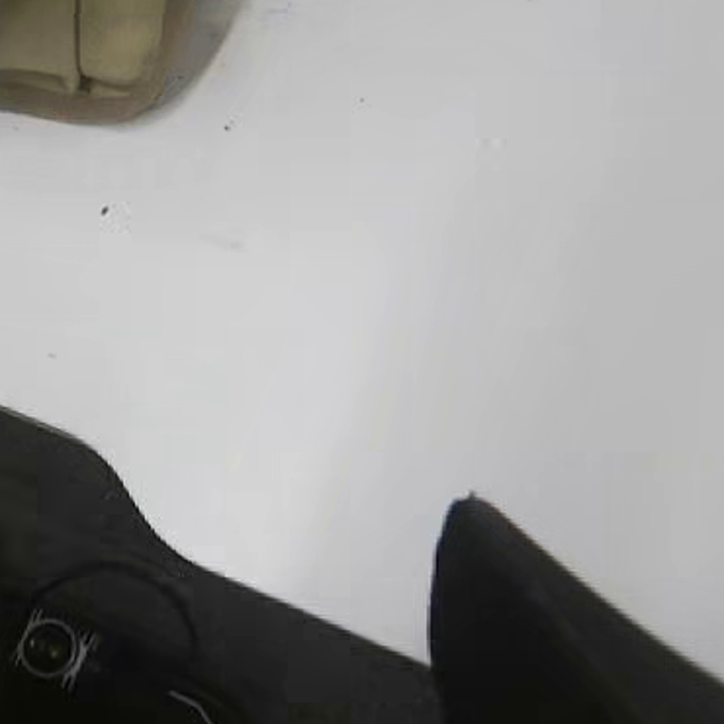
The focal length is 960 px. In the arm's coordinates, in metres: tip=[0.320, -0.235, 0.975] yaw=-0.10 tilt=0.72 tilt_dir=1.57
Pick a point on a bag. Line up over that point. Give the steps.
Bag: at (53, 34)
Going straight down, the gripper lands at: (264, 636)
Gap right in the picture: about -0.069 m
Gap up in the picture: about 0.210 m
Picture right, in the arm's axes = (cos(yaw), sin(yaw)) = (cos(-0.10), sin(-0.10)) = (0.995, -0.100)
Picture up, in the arm's axes = (-sin(yaw), cos(yaw)) = (0.100, 0.995)
Move = gap right * picture right + gap up * picture up = -0.069 * (0.995, -0.100) + 0.210 * (0.100, 0.995) = (-0.048, 0.216) m
Target = tip + move = (0.320, -0.235) + (-0.048, 0.216) = (0.272, -0.019) m
Length of the move = sqrt((-0.048)^2 + 0.216^2) = 0.221 m
Lined up to begin with (within 0.02 m)? 0.221 >= 0.02, so no
